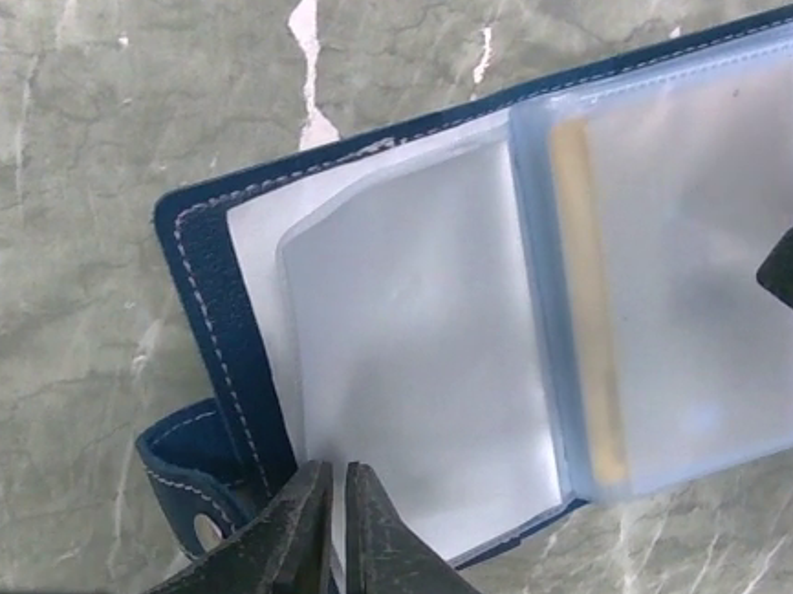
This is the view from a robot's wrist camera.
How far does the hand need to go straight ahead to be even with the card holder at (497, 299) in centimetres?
3.3 cm

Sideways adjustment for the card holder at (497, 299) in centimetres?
Right: 2.6 cm

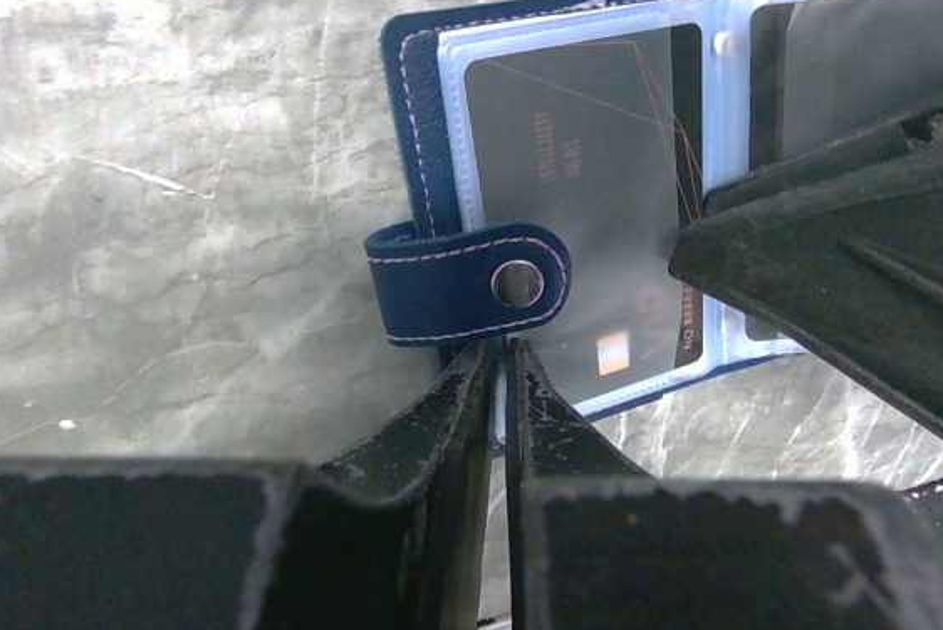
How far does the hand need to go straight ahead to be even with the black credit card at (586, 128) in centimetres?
3.3 cm

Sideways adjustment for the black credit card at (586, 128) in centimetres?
Right: 1.1 cm

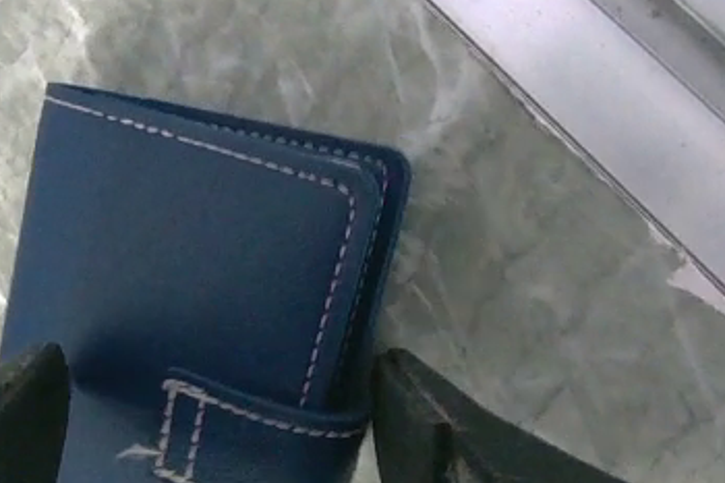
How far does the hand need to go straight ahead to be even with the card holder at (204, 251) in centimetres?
1.1 cm

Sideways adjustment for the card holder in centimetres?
Left: 0.5 cm

